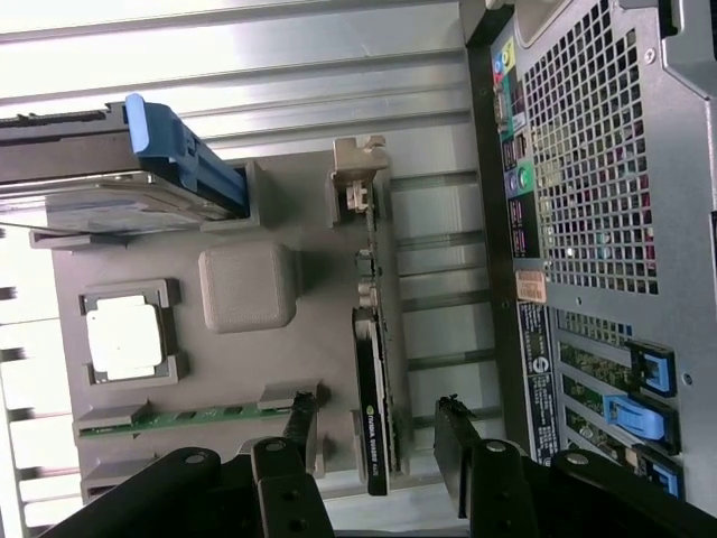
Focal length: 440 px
The picture puts point (x=119, y=17) at a depth of 11.1 in.
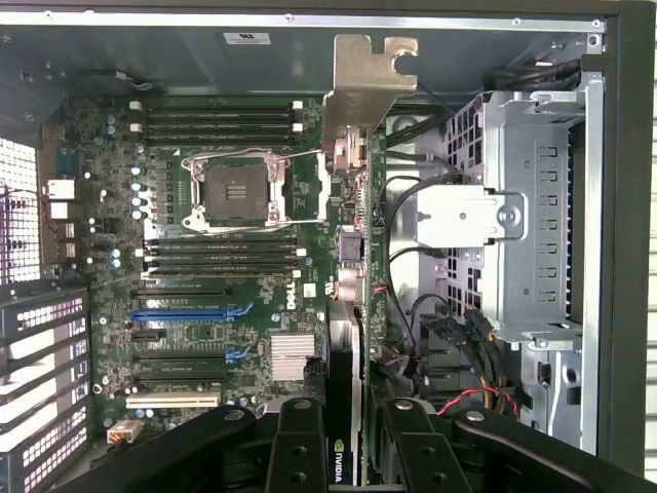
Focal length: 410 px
The picture puts point (x=152, y=297) at a depth of 15.1 in.
